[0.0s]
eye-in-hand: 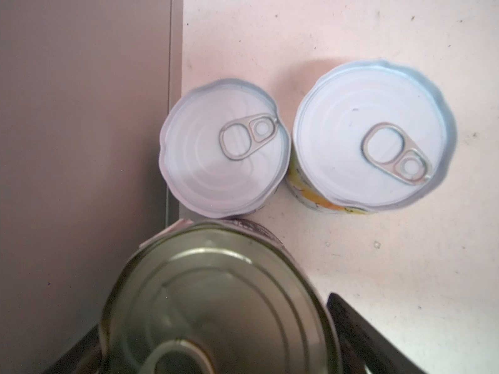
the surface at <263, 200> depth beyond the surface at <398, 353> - 0.047 m
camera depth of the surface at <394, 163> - 0.111 m
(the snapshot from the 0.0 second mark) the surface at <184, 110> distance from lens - 0.120 m
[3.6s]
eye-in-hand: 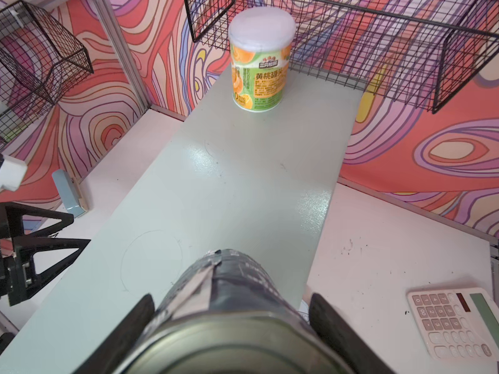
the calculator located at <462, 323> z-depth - 0.482 m
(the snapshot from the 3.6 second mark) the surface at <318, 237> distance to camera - 0.216 m
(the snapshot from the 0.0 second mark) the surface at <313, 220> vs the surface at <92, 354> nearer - the surface at <92, 354>
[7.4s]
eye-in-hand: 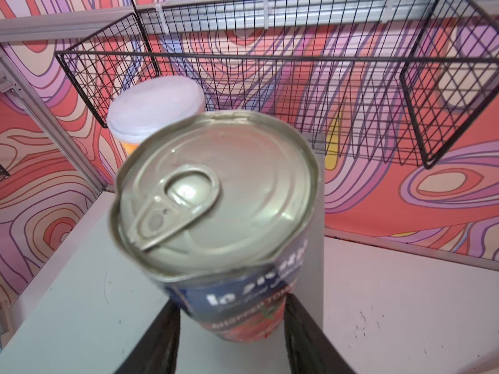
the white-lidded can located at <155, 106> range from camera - 0.148 m
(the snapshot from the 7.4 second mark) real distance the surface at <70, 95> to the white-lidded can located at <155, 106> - 0.538 m
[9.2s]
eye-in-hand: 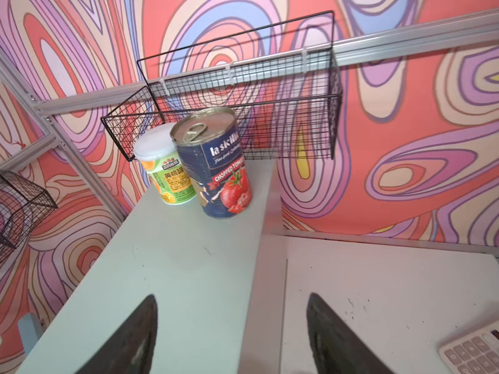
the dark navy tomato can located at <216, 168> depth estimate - 0.220 m
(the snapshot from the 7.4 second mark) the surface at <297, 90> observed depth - 0.367 m
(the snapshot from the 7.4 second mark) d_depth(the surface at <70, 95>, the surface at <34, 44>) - 0.080 m
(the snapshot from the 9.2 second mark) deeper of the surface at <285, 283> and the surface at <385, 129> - the surface at <285, 283>
